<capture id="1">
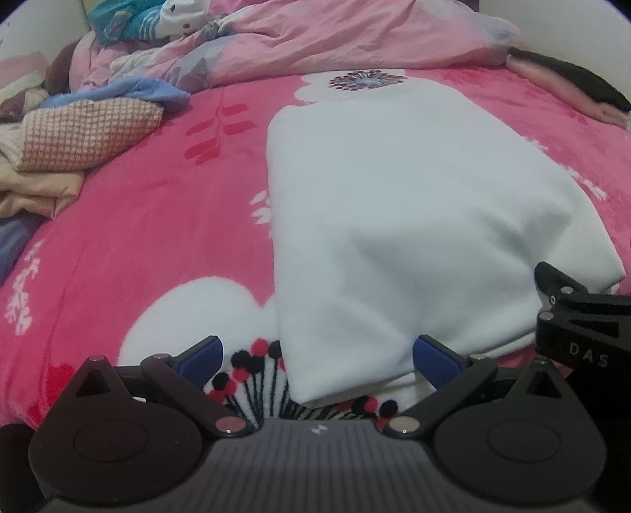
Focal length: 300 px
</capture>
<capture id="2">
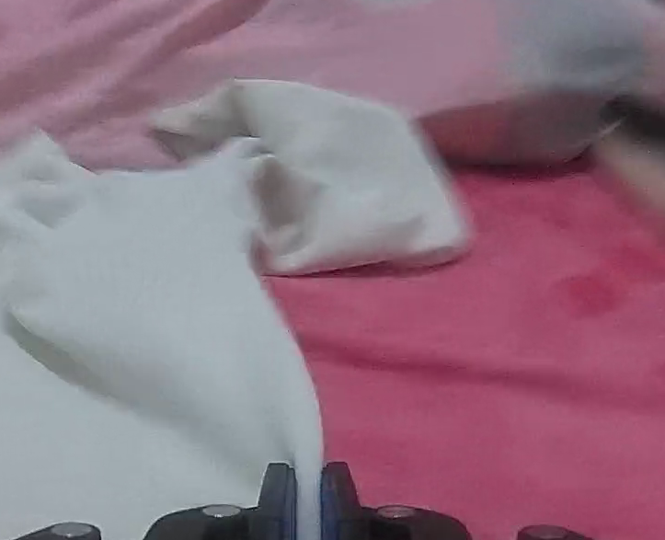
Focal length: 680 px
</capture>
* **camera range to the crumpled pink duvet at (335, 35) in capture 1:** 44.6 cm
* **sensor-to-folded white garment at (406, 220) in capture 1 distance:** 14.8 cm
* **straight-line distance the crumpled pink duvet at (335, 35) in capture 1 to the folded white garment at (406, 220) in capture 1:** 52.9 cm
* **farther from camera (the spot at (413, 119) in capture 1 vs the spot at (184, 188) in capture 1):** The spot at (184, 188) in capture 1
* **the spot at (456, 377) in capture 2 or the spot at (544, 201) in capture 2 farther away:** The spot at (544, 201) in capture 2
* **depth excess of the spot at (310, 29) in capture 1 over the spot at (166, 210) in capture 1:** 21.5 cm
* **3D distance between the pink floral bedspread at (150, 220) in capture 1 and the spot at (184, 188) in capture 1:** 5.2 cm
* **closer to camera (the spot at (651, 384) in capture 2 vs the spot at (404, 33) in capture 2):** The spot at (651, 384) in capture 2
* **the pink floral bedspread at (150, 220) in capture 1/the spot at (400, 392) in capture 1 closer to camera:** The spot at (400, 392) in capture 1
